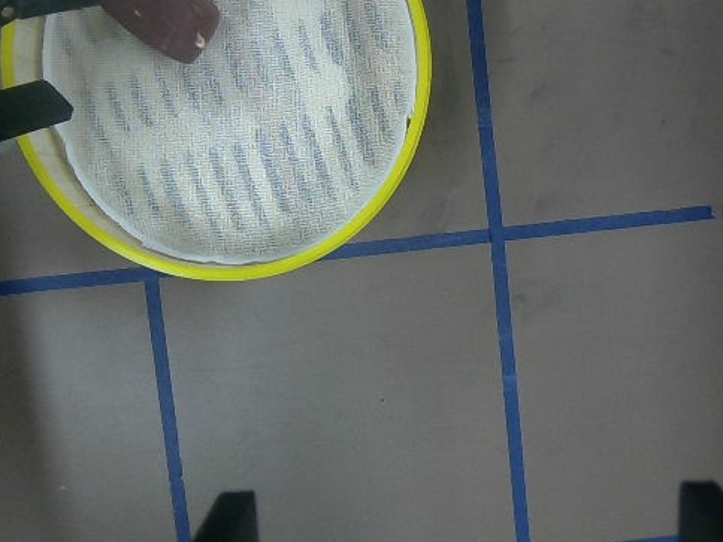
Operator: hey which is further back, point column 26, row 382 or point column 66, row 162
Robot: Point column 26, row 382.
